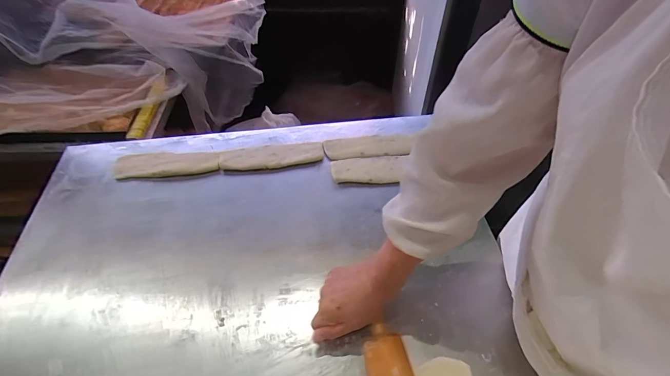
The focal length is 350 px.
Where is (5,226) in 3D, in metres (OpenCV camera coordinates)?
(-1.025, 0.119, 1.080)

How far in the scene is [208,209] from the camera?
0.637 metres

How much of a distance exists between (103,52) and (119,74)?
0.083 m

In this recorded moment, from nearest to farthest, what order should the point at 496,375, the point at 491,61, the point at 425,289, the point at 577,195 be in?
the point at 577,195 < the point at 491,61 < the point at 496,375 < the point at 425,289

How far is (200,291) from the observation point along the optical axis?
53.6cm

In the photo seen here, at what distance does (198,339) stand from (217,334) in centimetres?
2.8

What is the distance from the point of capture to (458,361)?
0.460 metres

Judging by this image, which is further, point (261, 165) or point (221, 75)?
point (221, 75)

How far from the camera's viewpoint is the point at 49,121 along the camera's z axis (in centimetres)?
79.4

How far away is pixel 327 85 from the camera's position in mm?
1432

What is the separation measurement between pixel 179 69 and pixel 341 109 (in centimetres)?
74.8

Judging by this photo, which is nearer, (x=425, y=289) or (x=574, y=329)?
(x=574, y=329)

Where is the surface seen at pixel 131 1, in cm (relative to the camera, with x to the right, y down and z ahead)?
(-56.7, -52.1, 96.8)

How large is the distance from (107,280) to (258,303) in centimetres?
24.5

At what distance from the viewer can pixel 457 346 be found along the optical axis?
0.482 metres

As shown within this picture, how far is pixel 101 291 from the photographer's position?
0.537 metres

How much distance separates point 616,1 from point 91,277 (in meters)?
0.700

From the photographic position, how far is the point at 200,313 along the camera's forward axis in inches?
20.27

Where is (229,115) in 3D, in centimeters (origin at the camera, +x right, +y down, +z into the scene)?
(-34.2, -23.7, 112.7)

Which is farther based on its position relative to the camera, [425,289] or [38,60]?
[38,60]

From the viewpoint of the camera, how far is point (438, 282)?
54.1cm

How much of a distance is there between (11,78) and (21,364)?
74.6 cm

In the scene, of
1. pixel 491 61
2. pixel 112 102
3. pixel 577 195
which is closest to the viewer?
pixel 577 195
